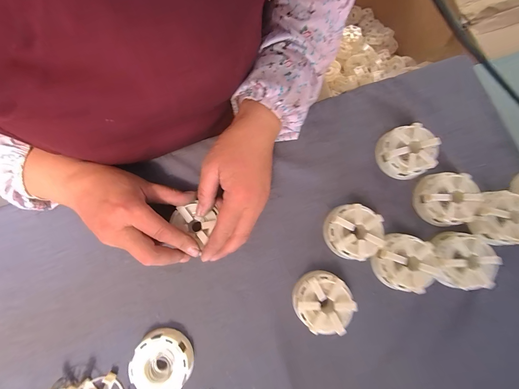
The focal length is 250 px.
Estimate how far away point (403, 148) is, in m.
0.31
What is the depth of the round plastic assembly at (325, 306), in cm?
29.3
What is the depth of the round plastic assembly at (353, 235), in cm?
30.6
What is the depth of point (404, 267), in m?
0.28
